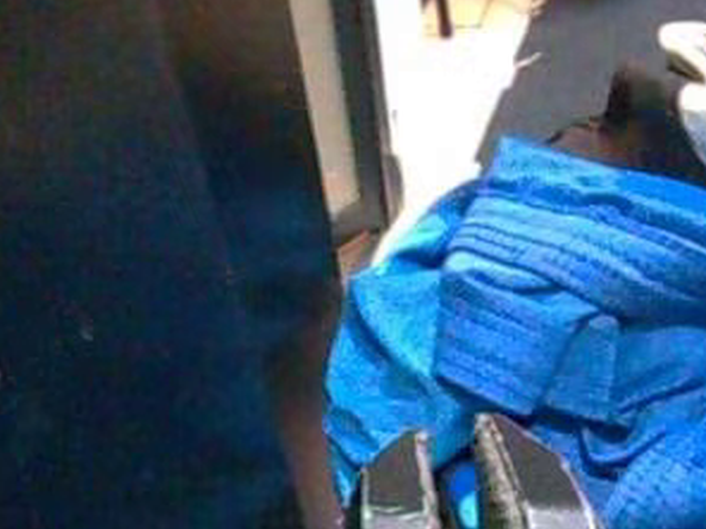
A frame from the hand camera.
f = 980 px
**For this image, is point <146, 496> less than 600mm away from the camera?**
Yes.

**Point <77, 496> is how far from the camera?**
The depth of point <77, 496> is 235mm.

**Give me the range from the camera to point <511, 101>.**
From where the picture was taken, point <511, 101> is about 1647mm away.

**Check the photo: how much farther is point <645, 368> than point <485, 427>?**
Along the optical axis, point <645, 368> lies beyond point <485, 427> by 269mm.

